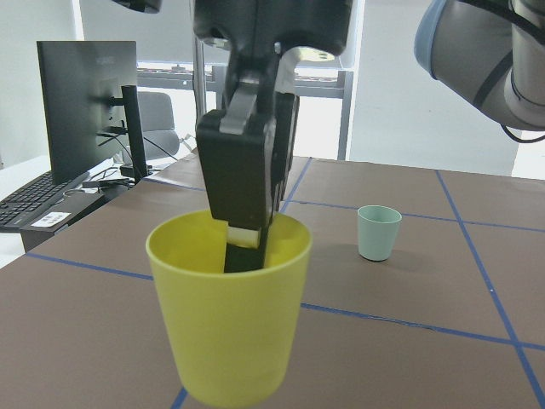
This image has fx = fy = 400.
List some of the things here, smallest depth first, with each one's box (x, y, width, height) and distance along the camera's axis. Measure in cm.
1. light green cup: [358, 205, 44, 57], 69.3 cm
2. black computer monitor: [37, 41, 100, 142], 93.0 cm
3. black keyboard: [0, 171, 89, 62], 110.3 cm

